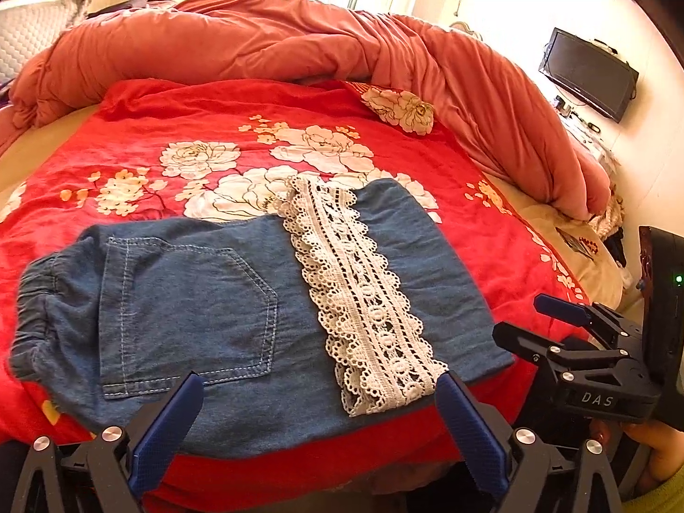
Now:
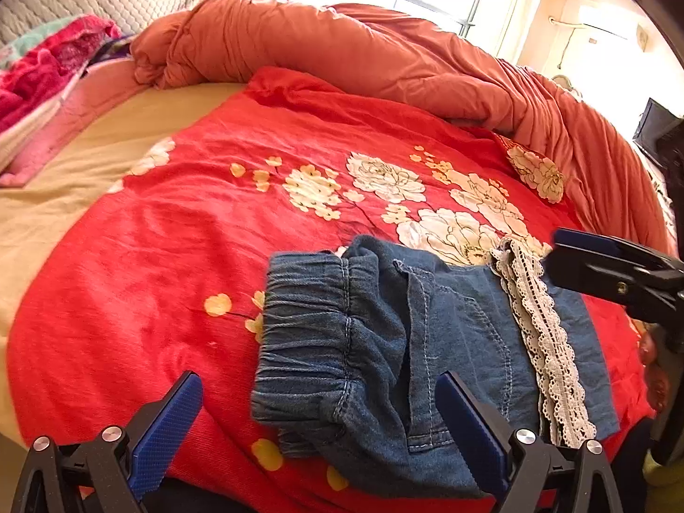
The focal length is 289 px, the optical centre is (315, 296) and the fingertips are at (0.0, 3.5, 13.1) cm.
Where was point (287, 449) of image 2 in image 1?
[56, 405]
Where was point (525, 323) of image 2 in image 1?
[308, 259]
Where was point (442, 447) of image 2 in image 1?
[140, 396]
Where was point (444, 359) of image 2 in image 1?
[147, 313]
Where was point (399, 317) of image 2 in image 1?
[97, 285]
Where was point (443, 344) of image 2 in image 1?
[147, 300]
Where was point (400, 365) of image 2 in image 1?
[90, 324]
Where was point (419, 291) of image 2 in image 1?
[119, 258]
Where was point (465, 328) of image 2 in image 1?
[202, 279]
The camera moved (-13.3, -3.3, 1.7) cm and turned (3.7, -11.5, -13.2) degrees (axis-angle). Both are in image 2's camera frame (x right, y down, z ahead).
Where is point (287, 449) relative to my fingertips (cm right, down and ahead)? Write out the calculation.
Match in image 1: (56, 405)
Lens distortion: too large to triangulate
Depth: about 12.1 cm
Right of the camera: about -1.3 cm
Down from the camera: about 7.1 cm
Offset = (right, down, depth) - fingertips = (-1.3, 7.1, 12.1) - (0.0, 3.5, 13.1) = (-1.3, 3.6, -1.0) cm
Between the fingers? no
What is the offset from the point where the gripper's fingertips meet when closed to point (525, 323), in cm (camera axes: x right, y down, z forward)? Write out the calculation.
Match in image 1: (308, 259)
Lens distortion: too large to triangulate
Depth: about 19.5 cm
Right of the camera: about 17.6 cm
Down from the camera: about 2.3 cm
Offset = (right, down, depth) - fingertips = (17.6, 2.3, 19.5) - (0.0, 3.5, 13.1) = (17.6, -1.2, 6.4) cm
Between the fingers? no
